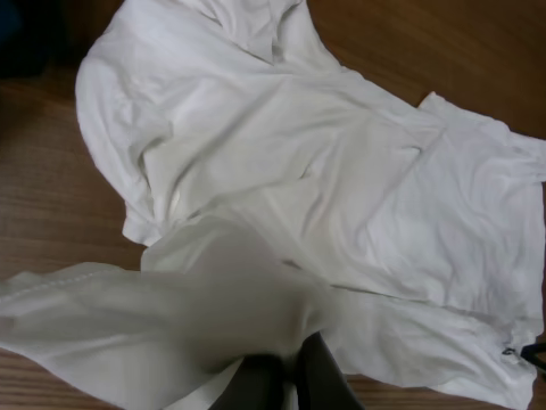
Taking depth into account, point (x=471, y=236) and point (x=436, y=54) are twenty-two centimetres apart.
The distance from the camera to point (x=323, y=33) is thirty-seven centimetres.
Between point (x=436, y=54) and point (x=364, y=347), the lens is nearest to point (x=364, y=347).
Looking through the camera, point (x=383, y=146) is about thirty-nine centimetres away.
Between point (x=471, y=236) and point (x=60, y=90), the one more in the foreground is point (x=60, y=90).
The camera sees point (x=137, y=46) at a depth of thirty centimetres.
